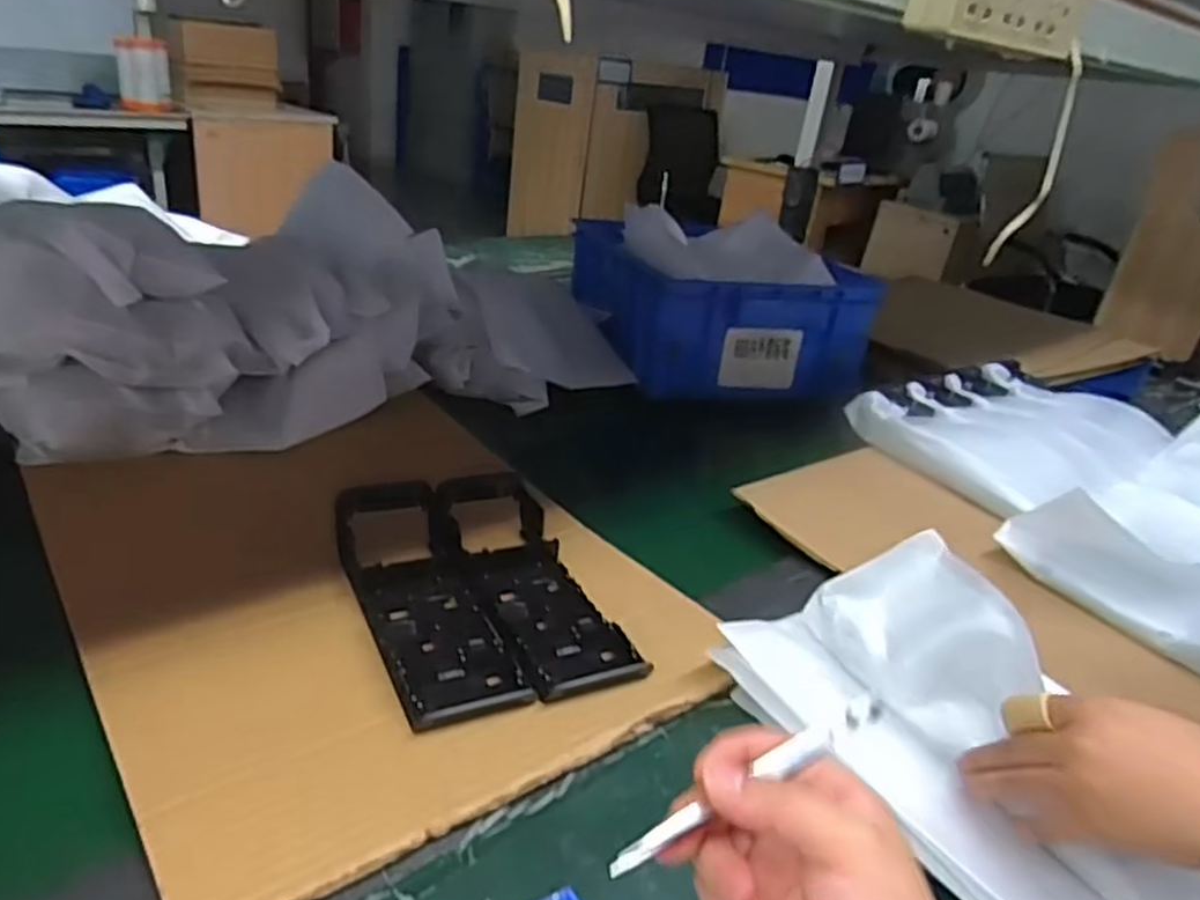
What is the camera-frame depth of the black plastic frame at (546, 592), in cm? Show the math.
Opposite edges: (456, 478), (599, 689)
Physical span parallel to the image plane ≈ 18.4 cm
Span in the image = √((599 - 456)² + (689 - 478)²) = 255 px
Focal length ≈ 800 px
Depth = focal length × physical span / span in the image = 800 × 18.4 / 255 = 57.7 cm
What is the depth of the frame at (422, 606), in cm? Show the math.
Opposite edges: (361, 486), (476, 716)
Physical span parallel to the image plane ≈ 17.3 cm
Span in the image = √((476 - 361)² + (716 - 486)²) = 257 px
Depth = focal length × physical span / span in the image = 800 × 17.3 / 257 = 53.9 cm
